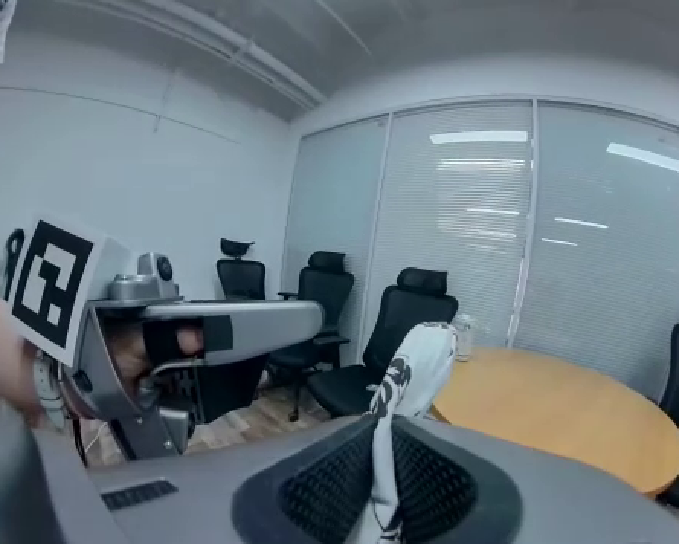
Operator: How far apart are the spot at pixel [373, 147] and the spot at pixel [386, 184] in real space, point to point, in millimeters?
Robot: 390 mm
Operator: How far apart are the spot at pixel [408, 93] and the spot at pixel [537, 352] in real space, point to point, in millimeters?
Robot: 2169 mm
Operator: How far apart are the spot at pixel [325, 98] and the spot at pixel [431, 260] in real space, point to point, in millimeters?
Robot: 2073 mm
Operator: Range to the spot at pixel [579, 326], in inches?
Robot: 32.3 in, roughly.
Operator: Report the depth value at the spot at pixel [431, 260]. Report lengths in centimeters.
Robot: 146.9 cm, roughly.
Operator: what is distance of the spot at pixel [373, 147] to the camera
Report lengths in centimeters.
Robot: Around 183.2 cm.
